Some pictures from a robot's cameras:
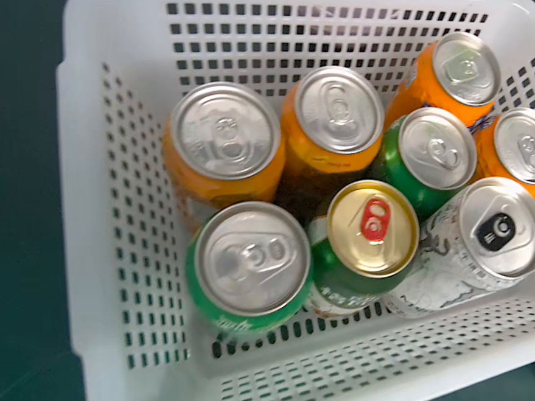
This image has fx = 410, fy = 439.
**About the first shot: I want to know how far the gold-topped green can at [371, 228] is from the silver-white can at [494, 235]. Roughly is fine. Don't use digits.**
three inches

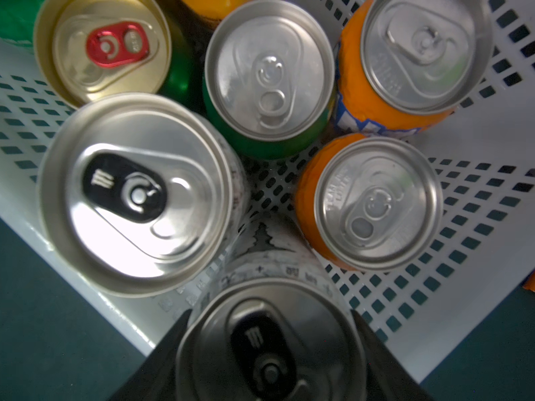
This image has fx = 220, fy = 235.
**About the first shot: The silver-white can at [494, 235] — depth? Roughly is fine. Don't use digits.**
seven inches

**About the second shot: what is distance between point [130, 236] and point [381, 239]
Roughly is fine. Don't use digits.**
four inches

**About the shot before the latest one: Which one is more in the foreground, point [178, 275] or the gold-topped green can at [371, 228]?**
the gold-topped green can at [371, 228]

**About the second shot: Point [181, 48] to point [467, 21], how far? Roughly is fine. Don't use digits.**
five inches

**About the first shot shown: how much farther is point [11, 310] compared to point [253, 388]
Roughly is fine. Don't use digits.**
two inches

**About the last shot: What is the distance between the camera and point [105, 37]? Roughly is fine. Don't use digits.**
four inches

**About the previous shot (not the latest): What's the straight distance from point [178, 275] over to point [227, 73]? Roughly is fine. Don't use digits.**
six inches

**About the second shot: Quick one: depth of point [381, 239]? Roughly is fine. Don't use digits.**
four inches

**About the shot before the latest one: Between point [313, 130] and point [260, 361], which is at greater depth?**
point [260, 361]

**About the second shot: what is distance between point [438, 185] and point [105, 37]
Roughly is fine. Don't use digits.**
six inches

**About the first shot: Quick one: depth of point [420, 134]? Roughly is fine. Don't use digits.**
ten inches

